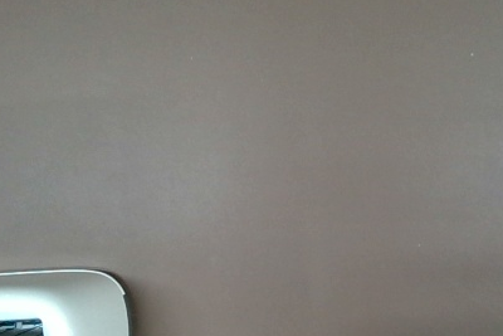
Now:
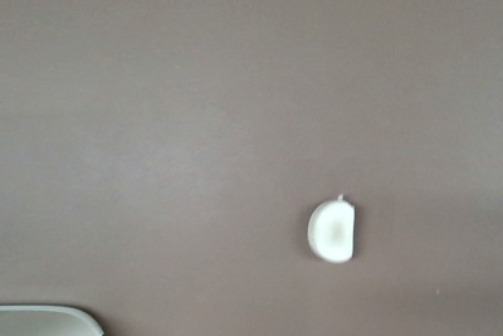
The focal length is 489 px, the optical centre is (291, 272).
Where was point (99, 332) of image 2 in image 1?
[123, 291]
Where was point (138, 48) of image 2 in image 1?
[157, 43]
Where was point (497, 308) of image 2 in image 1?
[470, 258]
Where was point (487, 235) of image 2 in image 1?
[458, 195]
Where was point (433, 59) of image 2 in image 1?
[405, 49]
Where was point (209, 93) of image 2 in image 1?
[218, 80]
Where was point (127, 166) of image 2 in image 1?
[147, 144]
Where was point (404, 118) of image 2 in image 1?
[384, 98]
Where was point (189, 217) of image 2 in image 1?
[202, 187]
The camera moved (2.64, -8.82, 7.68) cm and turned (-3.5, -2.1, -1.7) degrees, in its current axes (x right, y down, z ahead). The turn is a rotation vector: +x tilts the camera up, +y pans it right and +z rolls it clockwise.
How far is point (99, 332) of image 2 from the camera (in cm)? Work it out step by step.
Same point in image 1: (123, 291)
Lens distortion: small
Without the rotation = (123, 291) rotated by (3.5, 2.1, 1.7) degrees = (143, 256)
Shift in y = 256 - 332 = -76 px
Pixels from centre = 256 - 272 = -16 px
Depth = (focal length * move down - pixels from centre * move ahead) / shift = (489 * (-8.82) - (-16) * 7.68) / (-76) = (-4312.98 - (-122.88)) / (-76) = -4190.1 / (-76) = 55.1 cm
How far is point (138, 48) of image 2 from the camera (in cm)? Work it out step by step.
Same point in image 1: (157, 43)
Lens distortion: small
Without the rotation = (157, 43) rotated by (3.5, 2.1, 1.7) degrees = (180, 4)
Shift in y = 4 - 48 = -44 px
Pixels from centre = 4 - 272 = -268 px
Depth = (focal length * move down - pixels from centre * move ahead) / shift = (489 * (-8.82) - (-268) * 7.68) / (-44) = (-4312.98 - (-2058.24)) / (-44) = -2254.74 / (-44) = 51.2 cm
